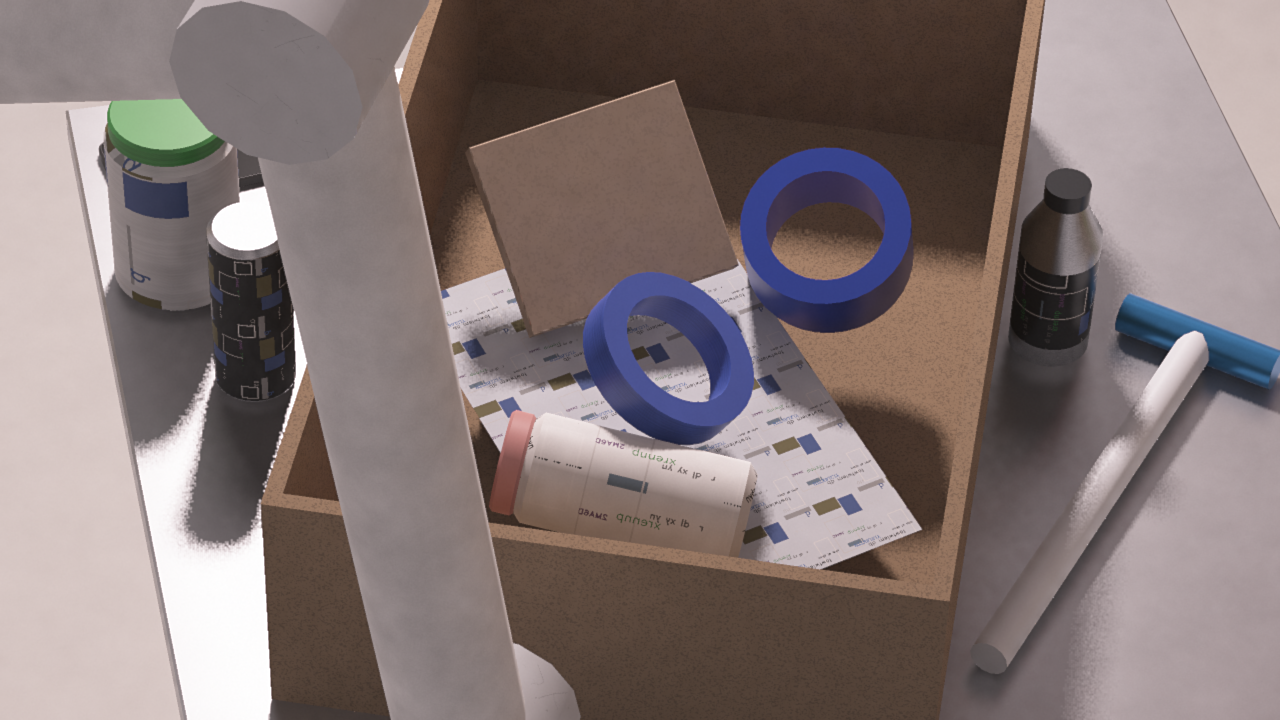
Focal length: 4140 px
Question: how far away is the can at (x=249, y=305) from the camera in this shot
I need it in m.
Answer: 2.62 m

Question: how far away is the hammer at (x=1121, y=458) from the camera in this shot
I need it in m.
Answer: 2.64 m

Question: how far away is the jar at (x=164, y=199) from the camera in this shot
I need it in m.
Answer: 2.67 m

